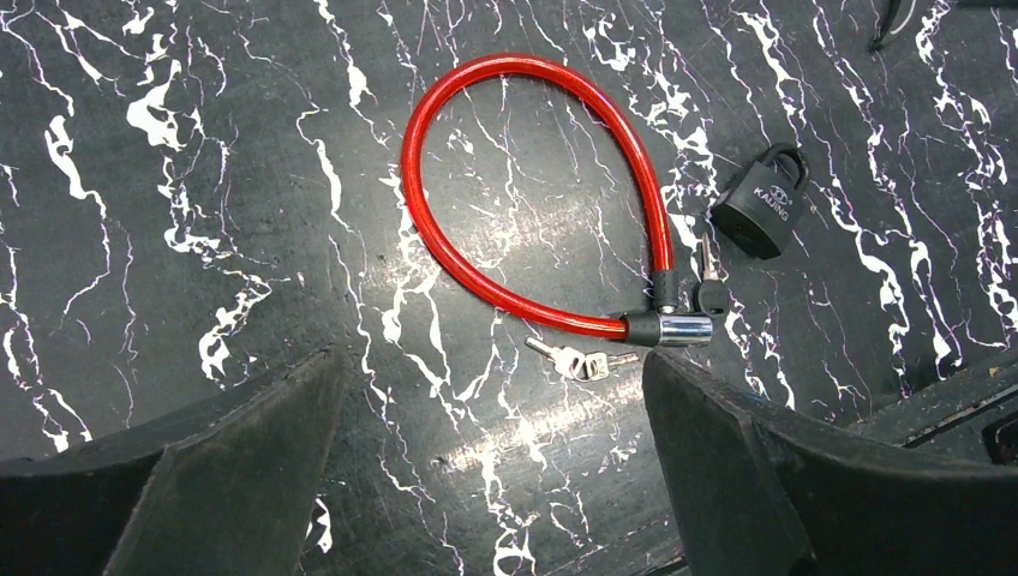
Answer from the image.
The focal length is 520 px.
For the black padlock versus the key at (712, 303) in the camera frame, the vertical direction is up.
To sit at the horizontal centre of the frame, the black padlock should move left.
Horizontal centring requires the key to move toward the left.
